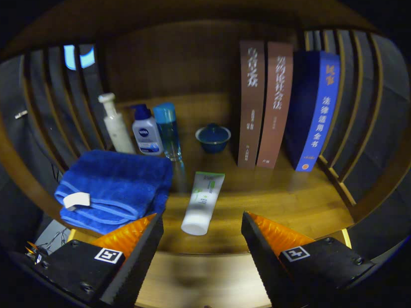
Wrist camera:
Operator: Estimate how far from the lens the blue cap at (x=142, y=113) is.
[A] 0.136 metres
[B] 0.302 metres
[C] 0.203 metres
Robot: [B]
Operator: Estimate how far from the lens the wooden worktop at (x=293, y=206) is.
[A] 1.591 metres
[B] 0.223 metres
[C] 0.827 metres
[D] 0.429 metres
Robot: [B]
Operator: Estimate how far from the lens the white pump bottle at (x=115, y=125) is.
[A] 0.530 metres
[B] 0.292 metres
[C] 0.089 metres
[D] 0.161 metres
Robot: [B]
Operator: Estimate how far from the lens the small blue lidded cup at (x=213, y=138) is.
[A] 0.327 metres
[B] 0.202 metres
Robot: [A]
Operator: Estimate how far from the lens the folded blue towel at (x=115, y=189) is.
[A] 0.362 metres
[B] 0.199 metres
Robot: [B]
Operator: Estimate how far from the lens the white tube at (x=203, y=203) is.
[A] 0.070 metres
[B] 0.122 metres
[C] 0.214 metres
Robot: [C]
